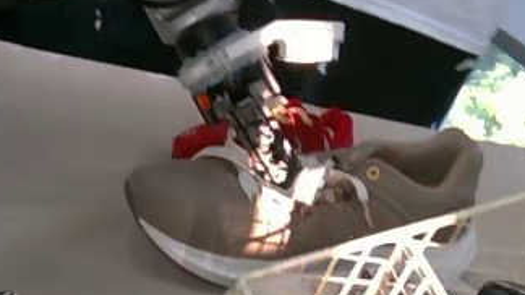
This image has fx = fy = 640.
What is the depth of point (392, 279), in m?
0.287
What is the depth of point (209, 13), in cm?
42.1
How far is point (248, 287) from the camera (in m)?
0.257
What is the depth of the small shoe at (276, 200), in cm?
43.1
